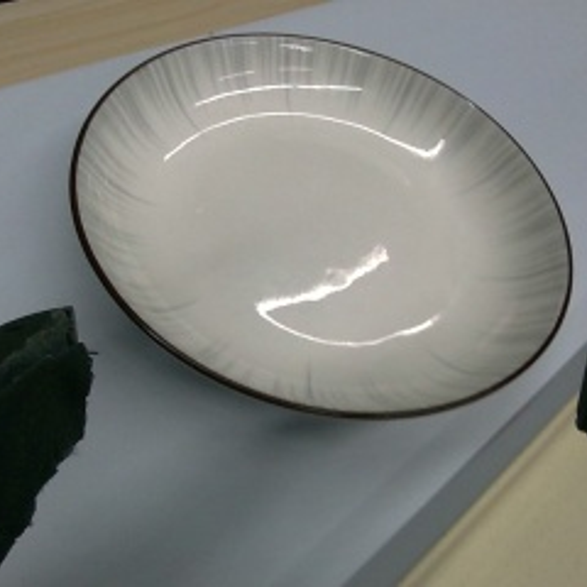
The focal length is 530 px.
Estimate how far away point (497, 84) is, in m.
0.324
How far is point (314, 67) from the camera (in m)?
0.245
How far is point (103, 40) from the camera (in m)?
0.292
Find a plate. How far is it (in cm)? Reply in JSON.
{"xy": [316, 214], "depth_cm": 23.0}
